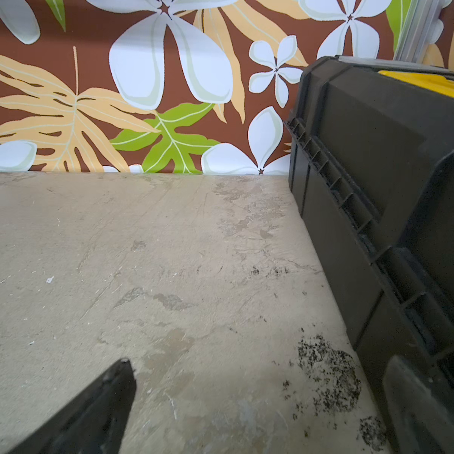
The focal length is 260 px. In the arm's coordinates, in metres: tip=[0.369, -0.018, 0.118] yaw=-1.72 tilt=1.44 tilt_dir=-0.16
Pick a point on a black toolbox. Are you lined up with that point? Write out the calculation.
Black toolbox: pixel (447, 197)
Going straight down, the gripper lands: below the image
Error right in the image ≈ 0.088 m
Error up in the image ≈ 0.059 m
Image right, in the arm's axes = (cos(yaw), sin(yaw)) = (cos(-1.72), sin(-1.72)) = (-0.149, -0.989)
Image up, in the arm's axes = (-sin(yaw), cos(yaw)) = (0.989, -0.149)
Move = error right × image right + error up × image up = 0.088 × (-0.149, -0.989) + 0.059 × (0.989, -0.149) = (0.045, -0.096) m
Target = tip + move = (0.369, -0.018) + (0.045, -0.096) = (0.414, -0.114) m
Length of the move = √(0.045² + (-0.096)²) = 0.106 m
Lined up (within 0.02 m)? 0.106 ≥ 0.02, so no
